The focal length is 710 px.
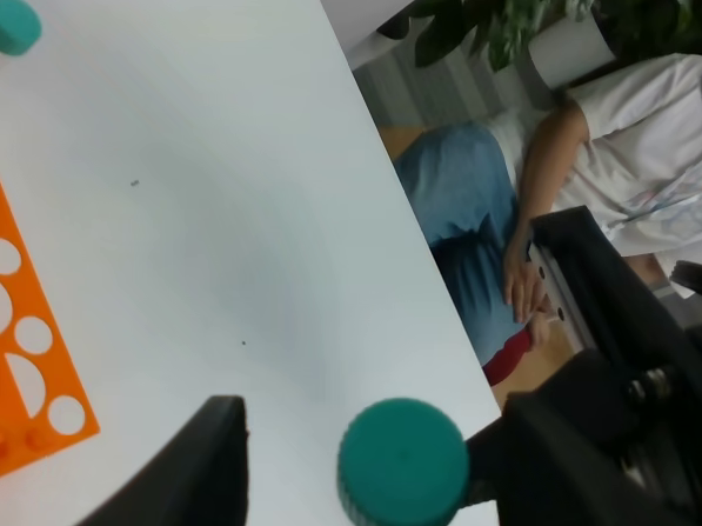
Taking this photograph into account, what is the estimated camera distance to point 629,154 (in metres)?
1.166

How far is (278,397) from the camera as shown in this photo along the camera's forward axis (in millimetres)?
445

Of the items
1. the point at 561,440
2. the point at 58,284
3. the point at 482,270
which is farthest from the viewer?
the point at 482,270

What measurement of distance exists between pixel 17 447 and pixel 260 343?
208 millimetres

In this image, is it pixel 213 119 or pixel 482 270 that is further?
pixel 482 270

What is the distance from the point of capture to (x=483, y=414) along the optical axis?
0.631 meters

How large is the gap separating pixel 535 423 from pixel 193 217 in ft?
1.201

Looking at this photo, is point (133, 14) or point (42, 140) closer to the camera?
point (42, 140)

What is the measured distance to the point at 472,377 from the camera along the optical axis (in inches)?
25.17

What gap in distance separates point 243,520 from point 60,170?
1.024 ft

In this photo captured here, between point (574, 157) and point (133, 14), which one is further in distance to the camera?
point (574, 157)

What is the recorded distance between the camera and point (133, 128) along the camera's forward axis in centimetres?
43.7

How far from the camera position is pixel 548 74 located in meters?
2.763

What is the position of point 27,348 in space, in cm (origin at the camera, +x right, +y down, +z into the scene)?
(-13.1, 3.5, 29.2)

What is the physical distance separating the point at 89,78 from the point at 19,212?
10.9cm

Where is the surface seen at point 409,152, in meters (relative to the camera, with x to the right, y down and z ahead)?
(0.093, -0.175, 1.130)

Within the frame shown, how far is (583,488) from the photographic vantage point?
89mm

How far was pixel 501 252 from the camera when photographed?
115.8 centimetres

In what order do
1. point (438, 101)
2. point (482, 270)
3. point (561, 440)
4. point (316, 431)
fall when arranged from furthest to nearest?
point (438, 101) → point (482, 270) → point (316, 431) → point (561, 440)

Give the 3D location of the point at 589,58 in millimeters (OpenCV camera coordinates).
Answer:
(890, -762, 2685)

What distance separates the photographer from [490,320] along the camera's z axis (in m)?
1.142

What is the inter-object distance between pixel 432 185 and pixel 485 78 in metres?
1.678

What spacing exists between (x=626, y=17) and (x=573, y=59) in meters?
0.464
